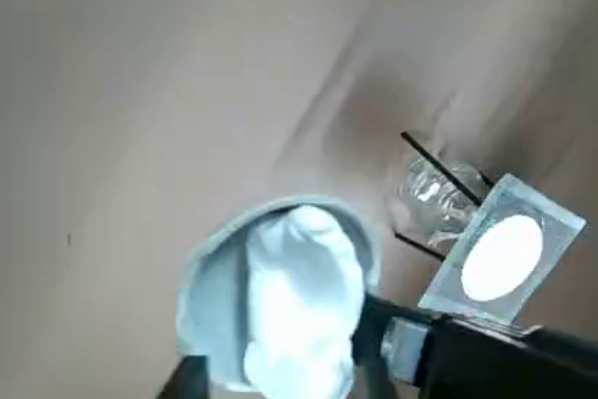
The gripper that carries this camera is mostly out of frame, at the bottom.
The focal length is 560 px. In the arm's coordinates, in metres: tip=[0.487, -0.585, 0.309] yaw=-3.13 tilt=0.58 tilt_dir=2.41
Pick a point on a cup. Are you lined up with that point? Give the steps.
Cup: pixel (206, 268)
Spot straight below the gripper: (247, 313)
Error right in the image ≈ -0.008 m
Error up in the image ≈ 0.011 m
Image right, in the arm's axes = (cos(yaw), sin(yaw)) = (cos(-3.13), sin(-3.13)) = (-1.000, -0.012)
Image up, in the arm's axes = (-sin(yaw), cos(yaw)) = (0.012, -1.000)
Move = error right · image right + error up · image up = -0.008 · (-1.000, -0.012) + 0.011 · (0.012, -1.000) = (0.008, -0.011) m
Target = tip + move = (0.487, -0.585) + (0.008, -0.011) = (0.495, -0.596) m
Length of the move = √(0.008² + (-0.011)²) = 0.014 m
Lined up (within 0.02 m)? 0.014 < 0.02, so yes
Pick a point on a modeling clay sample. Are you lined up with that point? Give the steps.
Modeling clay sample: pixel (301, 306)
Spot straight below the gripper: (247, 313)
Error right in the image ≈ 0.015 m
Error up in the image ≈ 0.006 m
Image right, in the arm's axes = (cos(yaw), sin(yaw)) = (cos(-3.13), sin(-3.13)) = (-1.000, -0.012)
Image up, in the arm's axes = (-sin(yaw), cos(yaw)) = (0.012, -1.000)
Move = error right · image right + error up · image up = 0.015 · (-1.000, -0.012) + 0.006 · (0.012, -1.000) = (-0.015, -0.006) m
Target = tip + move = (0.487, -0.585) + (-0.015, -0.006) = (0.472, -0.591) m
Length of the move = √((-0.015)² + (-0.006)²) = 0.016 m
Lined up (within 0.02 m)? 0.016 < 0.02, so yes
